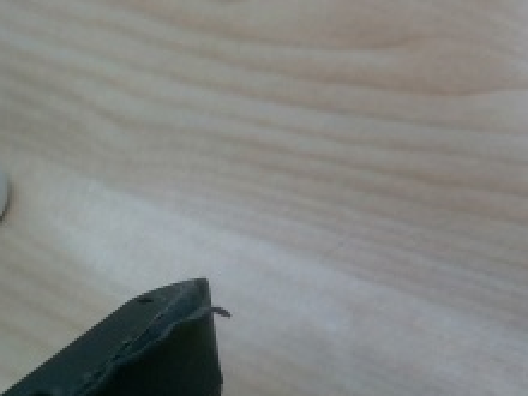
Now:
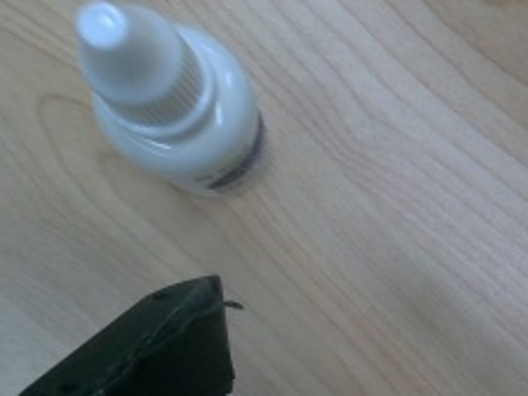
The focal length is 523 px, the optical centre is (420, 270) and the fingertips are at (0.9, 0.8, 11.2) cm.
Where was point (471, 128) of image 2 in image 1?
[246, 98]
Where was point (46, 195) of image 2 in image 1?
out of view
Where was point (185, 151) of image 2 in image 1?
out of view
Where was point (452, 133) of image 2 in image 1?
[226, 109]
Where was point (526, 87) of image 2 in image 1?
[295, 48]
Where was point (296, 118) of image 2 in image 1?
[41, 154]
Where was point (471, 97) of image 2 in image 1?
[237, 74]
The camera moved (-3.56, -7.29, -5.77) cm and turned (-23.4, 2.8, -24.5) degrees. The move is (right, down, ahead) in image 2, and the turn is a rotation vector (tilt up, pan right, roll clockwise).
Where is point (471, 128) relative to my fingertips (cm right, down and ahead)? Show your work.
Match in image 1: (246, 98)
Lens distortion: small
With the camera's turn undone = (246, 98) rotated by (23.4, -2.8, 24.5) degrees = (331, -286)
Disparity in y = -286 - 128 = -414 px
Pixels from centre = -286 - 270 = -556 px
Depth = (focal length * move down - pixels from centre * move ahead) / disparity = (523 * (-7.29) - (-556) * (-5.77)) / (-414) = (-3812.67 - 3208.12) / (-414) = -7020.79 / (-414) = 17.0 cm
Right of the camera = (x - centre x) * depth / focal length = (471 - 420) * 17.0 / 523 = 1.7 cm
Down from the camera = (y - centre y) * depth / focal length = (128 - 270) * 17.0 / 523 = -4.6 cm
Offset = (right, down, depth) - fingertips = (1.7, -4.6, 17.0) - (0.9, 0.8, 11.2) = (0.8, -5.4, 5.8) cm
Between the fingers? no
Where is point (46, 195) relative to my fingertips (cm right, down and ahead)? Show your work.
Match in image 1: out of view, so can't triangulate
Depth by eye ~ 14.6 cm
Right of the camera = (x - centre x) * depth / focal length = (46 - 420) * 14.6 / 523 = -10.4 cm
Down from the camera = (y - centre y) * depth / focal length = (195 - 270) * 14.6 / 523 = -2.1 cm
Offset = (right, down, depth) - fingertips = (-10.4, -2.1, 14.6) - (0.9, 0.8, 11.2) = (-11.3, -2.9, 3.4) cm
Between the fingers? no
